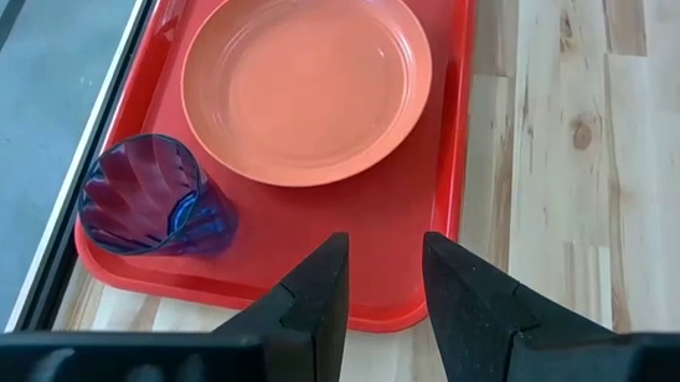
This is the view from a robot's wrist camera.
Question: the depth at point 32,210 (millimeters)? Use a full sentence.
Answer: Point 32,210 is at a depth of 1370 mm.

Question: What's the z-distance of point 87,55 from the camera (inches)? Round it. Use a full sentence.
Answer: The range from the camera to point 87,55 is 62 in.

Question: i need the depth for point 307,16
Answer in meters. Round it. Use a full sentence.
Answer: Seen from the camera, point 307,16 lies at a depth of 0.45 m.

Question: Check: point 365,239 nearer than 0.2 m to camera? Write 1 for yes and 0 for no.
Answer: 0

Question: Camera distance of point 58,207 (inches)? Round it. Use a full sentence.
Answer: Measured from the camera, point 58,207 is 16 in away.

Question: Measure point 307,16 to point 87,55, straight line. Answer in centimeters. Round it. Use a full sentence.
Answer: In the real scene, point 307,16 and point 87,55 are separated by 150 cm, point to point.

